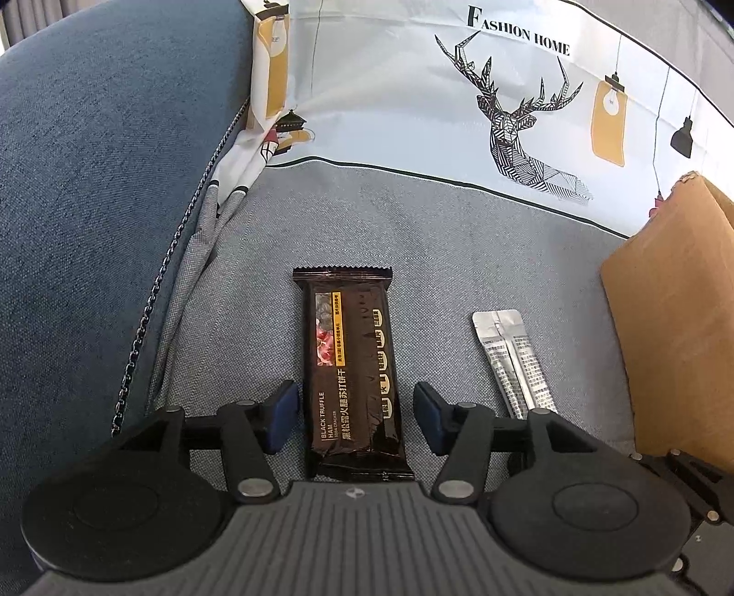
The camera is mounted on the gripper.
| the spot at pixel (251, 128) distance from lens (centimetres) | 25.5 |
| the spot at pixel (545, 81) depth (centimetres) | 28.3 |
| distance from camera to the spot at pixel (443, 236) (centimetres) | 23.0 |
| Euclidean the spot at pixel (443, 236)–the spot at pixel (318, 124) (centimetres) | 17.7 |
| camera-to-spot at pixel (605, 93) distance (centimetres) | 28.1 |
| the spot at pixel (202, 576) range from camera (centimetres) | 3.6 |
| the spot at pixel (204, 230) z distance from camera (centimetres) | 19.6 |
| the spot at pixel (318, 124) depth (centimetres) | 29.9 |
